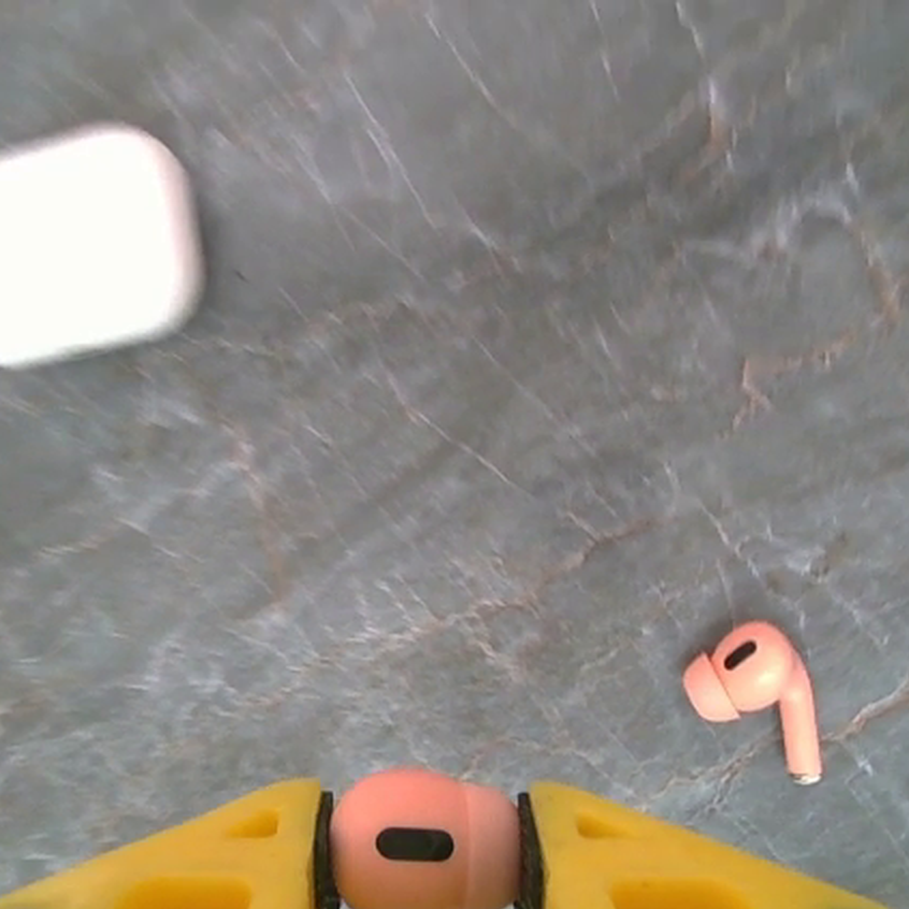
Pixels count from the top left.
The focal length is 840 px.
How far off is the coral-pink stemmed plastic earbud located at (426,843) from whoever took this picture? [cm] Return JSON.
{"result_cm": 8.0}

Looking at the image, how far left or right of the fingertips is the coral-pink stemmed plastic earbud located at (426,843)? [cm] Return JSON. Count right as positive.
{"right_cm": -0.1}

